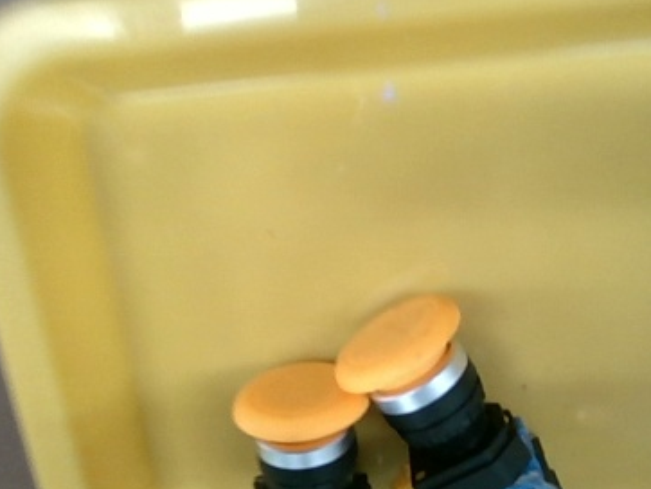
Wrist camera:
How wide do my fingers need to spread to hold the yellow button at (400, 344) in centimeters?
3.7
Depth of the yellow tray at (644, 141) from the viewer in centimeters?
19.2
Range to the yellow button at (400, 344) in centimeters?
19.0
